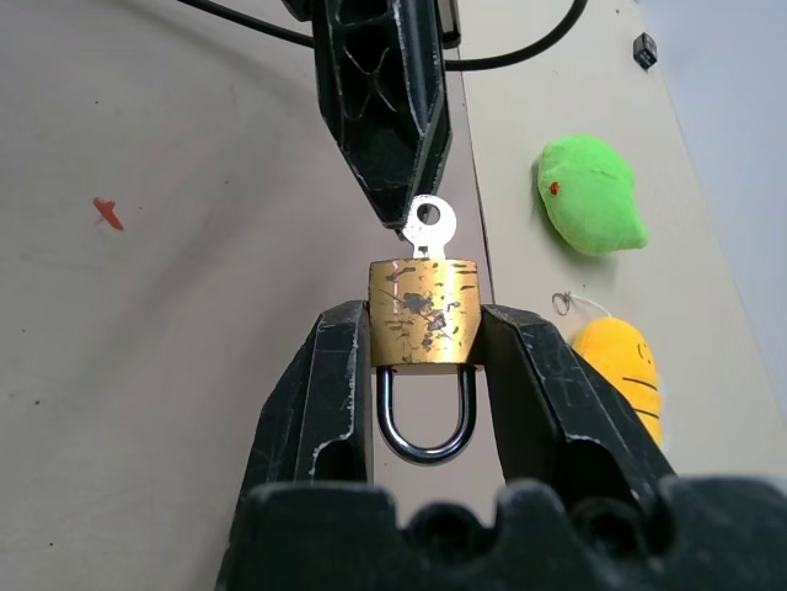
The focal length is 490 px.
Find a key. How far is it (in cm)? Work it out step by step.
Pixel: (431, 225)
Opposite edges: (408, 221), (453, 236)
Apparent size = sqrt((453 - 408)^2 + (236 - 221)^2) = 47 px
True size: about 1.1 cm
Distance from the camera = focal length * true size / apparent size = 490 * 1.1 / 47 = 11.5 cm
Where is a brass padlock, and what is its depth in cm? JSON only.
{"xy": [424, 313], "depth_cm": 9.8}
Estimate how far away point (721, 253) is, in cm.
53.0
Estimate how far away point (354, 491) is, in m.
0.06
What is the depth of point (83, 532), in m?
0.15
